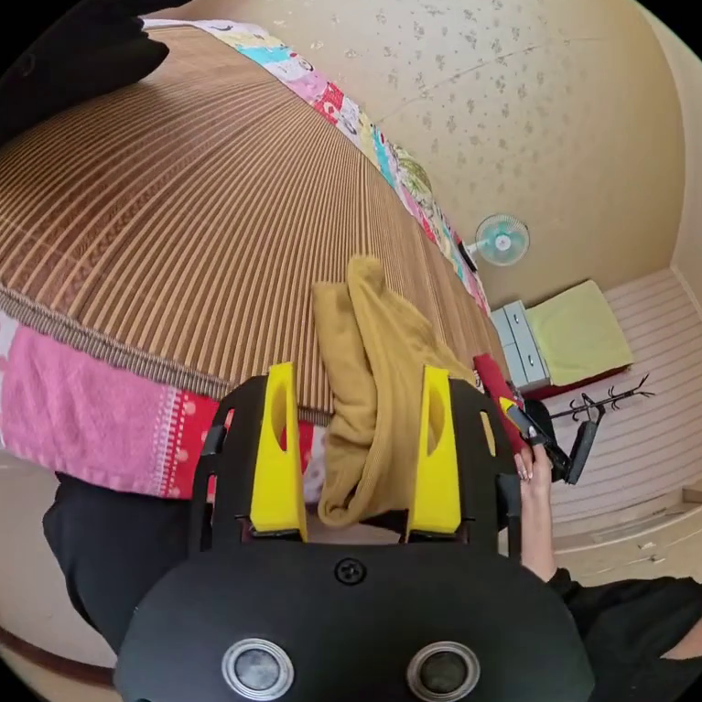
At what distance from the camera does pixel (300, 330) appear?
Around 252 millimeters.

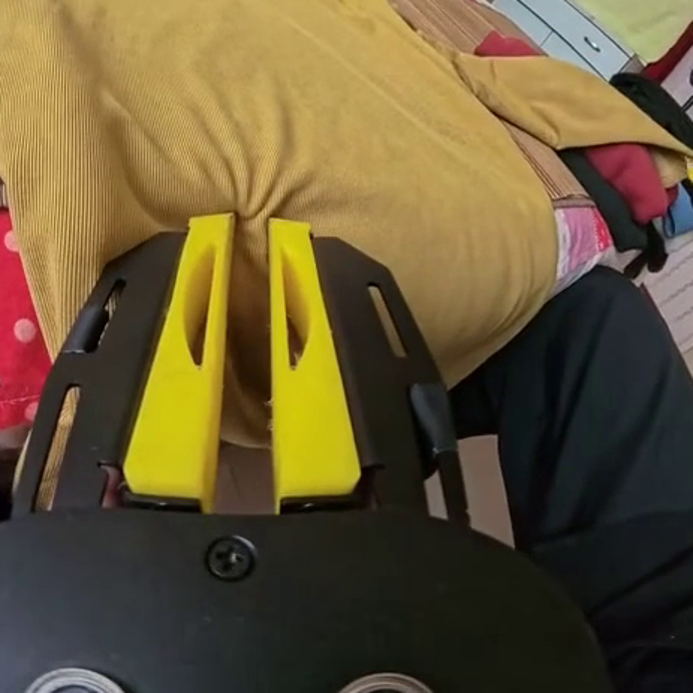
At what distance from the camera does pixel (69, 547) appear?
Around 48 millimeters.

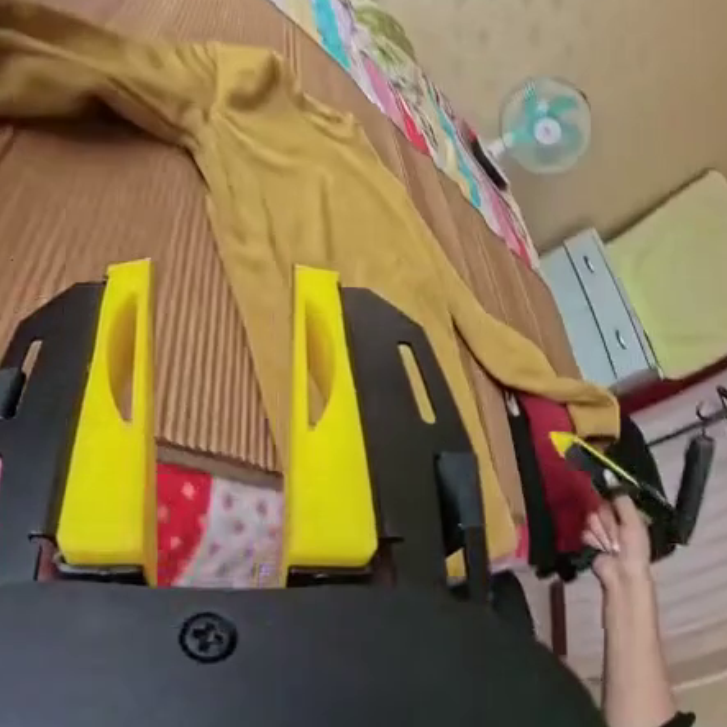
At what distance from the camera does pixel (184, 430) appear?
Around 273 millimeters.

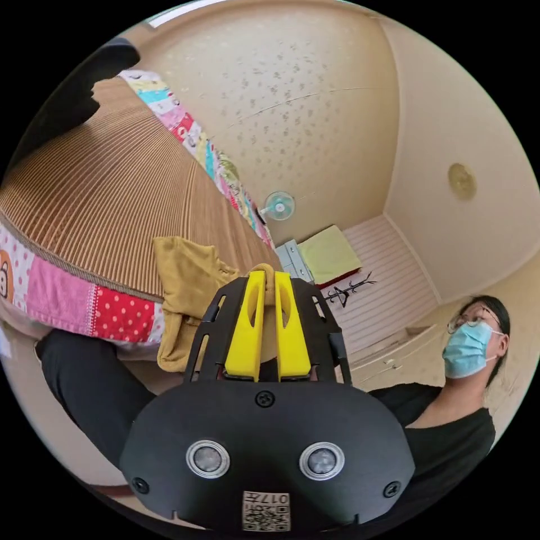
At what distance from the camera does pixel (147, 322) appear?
Around 230 millimeters.

